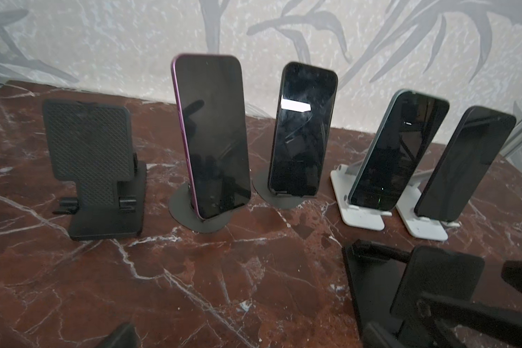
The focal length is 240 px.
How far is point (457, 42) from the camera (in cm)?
47.2
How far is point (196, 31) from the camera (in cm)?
41.2
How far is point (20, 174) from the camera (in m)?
0.284
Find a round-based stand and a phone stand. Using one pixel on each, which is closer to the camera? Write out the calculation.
Round-based stand: pixel (181, 212), depth ≈ 29.6 cm
Phone stand: pixel (88, 130), depth ≈ 21.4 cm
Comparison: 21.4 < 29.6
Closer: phone stand
